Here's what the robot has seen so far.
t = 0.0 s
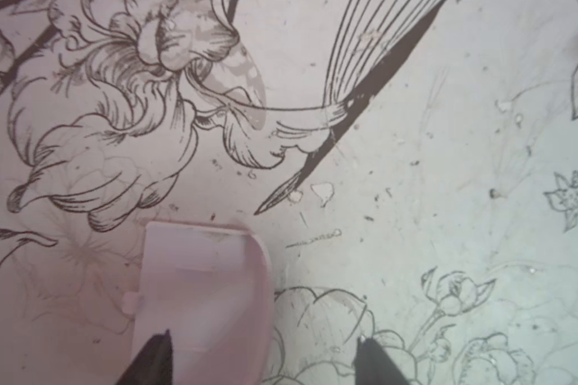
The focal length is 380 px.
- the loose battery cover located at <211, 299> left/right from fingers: 15 millimeters left
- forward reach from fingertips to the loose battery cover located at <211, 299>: 27 millimeters
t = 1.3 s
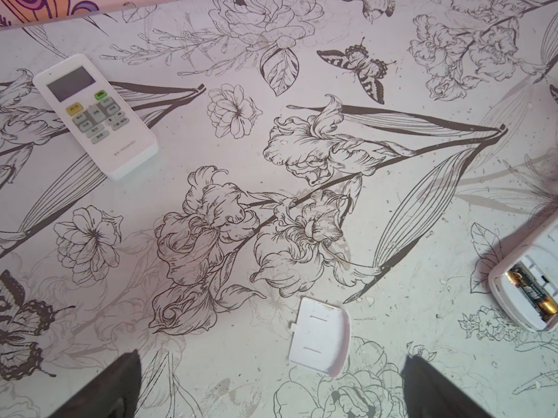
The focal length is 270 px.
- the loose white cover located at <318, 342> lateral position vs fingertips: 41 millimeters right
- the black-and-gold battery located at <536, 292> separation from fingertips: 264 millimeters
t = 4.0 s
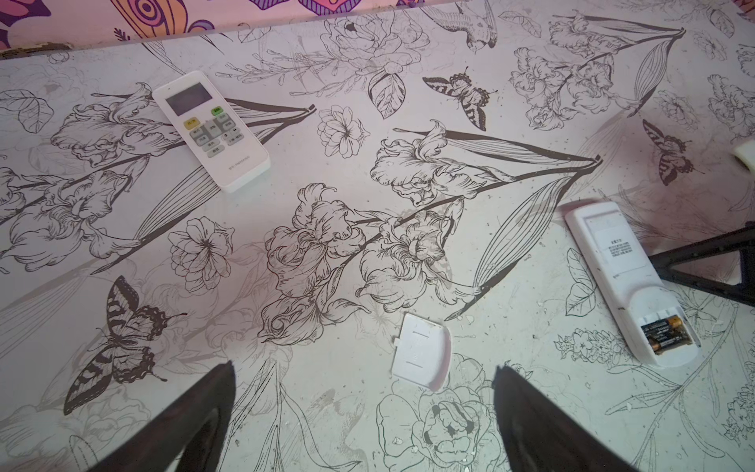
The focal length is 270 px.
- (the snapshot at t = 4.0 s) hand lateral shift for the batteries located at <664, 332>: 269 millimeters right
